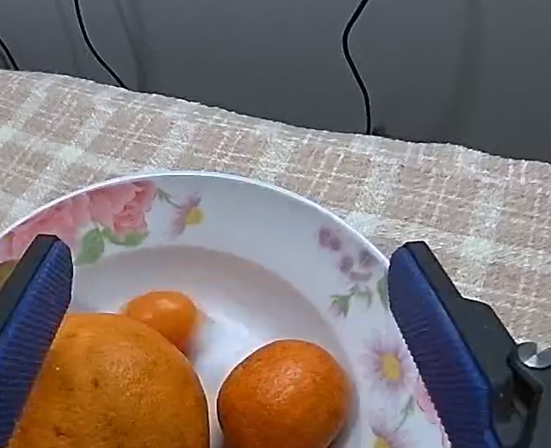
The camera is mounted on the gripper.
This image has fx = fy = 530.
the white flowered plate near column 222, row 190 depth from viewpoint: 18.7 centimetres
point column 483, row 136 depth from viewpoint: 39.6 centimetres
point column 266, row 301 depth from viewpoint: 18.1 centimetres
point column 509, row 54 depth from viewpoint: 32.7 centimetres
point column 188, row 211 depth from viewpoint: 19.0 centimetres
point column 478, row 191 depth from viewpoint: 21.1 centimetres
